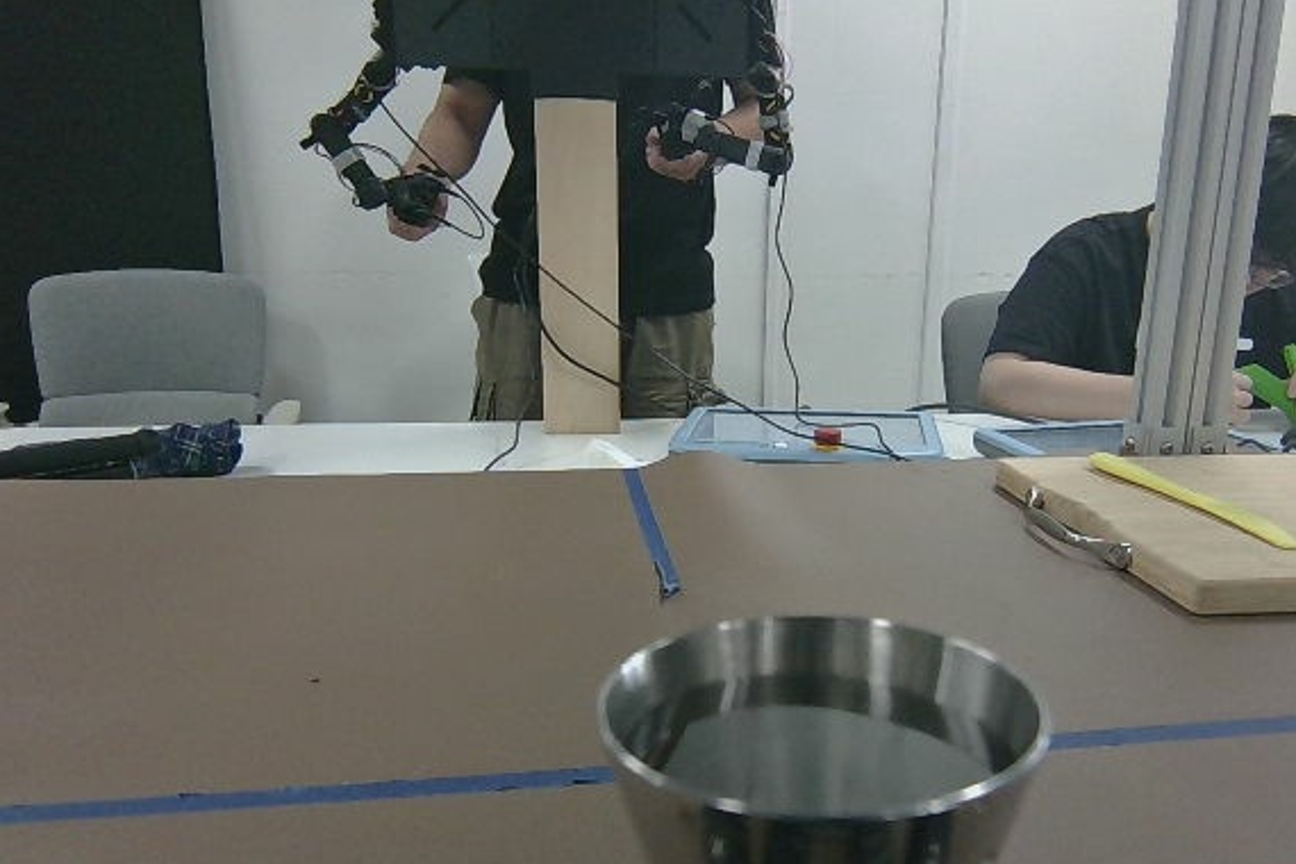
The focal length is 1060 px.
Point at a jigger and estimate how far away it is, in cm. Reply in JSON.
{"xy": [821, 771], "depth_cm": 20.4}
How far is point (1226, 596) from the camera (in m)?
0.474
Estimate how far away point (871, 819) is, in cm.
14.7
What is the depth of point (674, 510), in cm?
63.2
